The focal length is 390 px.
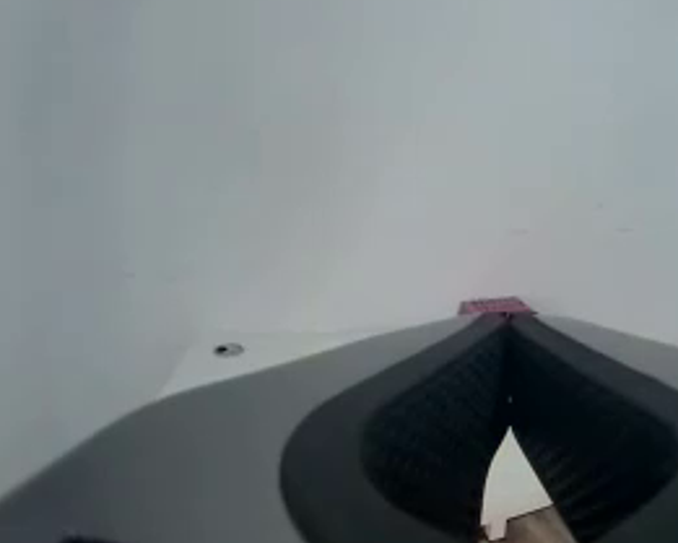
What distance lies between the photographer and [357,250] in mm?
1045

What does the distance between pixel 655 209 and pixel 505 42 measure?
0.81 meters

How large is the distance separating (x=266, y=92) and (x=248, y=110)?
0.202ft

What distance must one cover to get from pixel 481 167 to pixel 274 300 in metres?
0.64

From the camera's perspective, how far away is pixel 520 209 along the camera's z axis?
1.03 metres

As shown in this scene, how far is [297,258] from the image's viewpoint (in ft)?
3.44

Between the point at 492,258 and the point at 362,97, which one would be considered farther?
the point at 492,258

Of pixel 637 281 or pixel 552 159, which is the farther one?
pixel 637 281

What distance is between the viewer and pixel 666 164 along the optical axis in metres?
1.01

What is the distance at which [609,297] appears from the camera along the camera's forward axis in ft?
3.67

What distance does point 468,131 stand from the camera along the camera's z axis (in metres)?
0.97

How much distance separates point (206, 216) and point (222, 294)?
19.1 centimetres

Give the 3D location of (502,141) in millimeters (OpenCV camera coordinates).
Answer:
(436, -345, 978)

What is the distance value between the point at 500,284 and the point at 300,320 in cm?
54.4

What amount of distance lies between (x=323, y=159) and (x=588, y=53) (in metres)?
0.88

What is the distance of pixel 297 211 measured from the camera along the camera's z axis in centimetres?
101.5

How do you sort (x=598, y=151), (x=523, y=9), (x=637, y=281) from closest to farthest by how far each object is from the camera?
(x=523, y=9), (x=598, y=151), (x=637, y=281)

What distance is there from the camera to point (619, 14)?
860 mm

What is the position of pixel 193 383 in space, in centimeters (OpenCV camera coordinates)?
(-29.3, 22.7, 86.9)

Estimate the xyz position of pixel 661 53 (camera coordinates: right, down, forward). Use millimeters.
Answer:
(1096, -717, 898)

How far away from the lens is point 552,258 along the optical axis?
1073 millimetres

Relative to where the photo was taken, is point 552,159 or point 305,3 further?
point 552,159

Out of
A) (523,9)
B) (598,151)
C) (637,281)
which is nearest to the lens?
(523,9)
